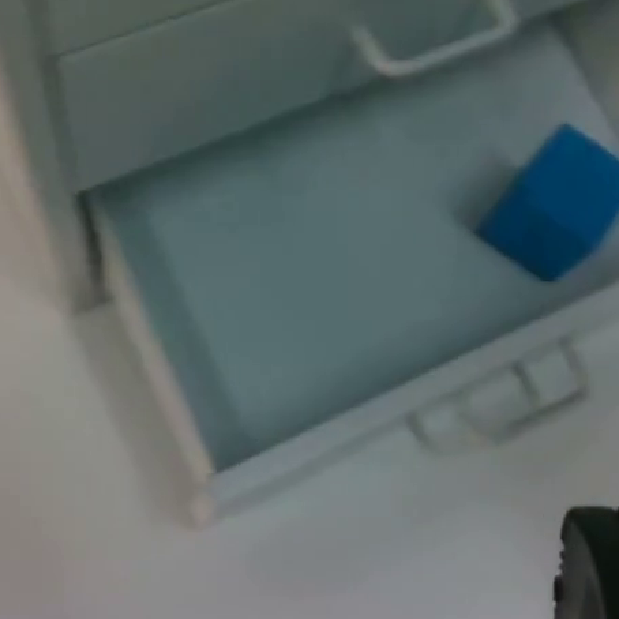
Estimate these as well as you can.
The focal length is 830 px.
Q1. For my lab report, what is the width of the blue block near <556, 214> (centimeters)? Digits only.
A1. 7

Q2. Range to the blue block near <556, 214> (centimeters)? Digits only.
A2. 41

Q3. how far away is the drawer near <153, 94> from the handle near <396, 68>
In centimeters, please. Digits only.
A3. 10

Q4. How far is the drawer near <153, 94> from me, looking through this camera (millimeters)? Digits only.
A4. 314

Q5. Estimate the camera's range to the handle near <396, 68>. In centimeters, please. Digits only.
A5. 34

